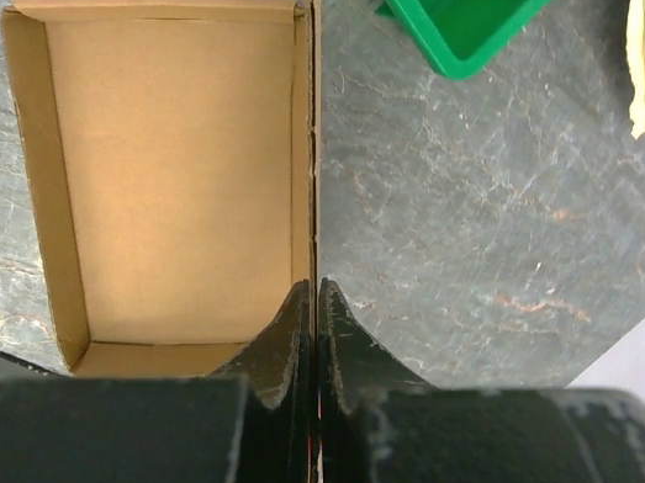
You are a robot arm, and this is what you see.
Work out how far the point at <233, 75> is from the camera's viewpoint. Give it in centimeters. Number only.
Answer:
25.9
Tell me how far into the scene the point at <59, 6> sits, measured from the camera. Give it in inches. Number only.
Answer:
8.6
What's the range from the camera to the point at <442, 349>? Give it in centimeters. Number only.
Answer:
49.3
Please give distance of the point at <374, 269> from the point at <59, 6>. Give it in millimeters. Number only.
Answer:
283
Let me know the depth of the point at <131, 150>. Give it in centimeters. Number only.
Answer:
26.9
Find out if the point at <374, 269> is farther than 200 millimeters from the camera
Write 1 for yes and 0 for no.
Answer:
1
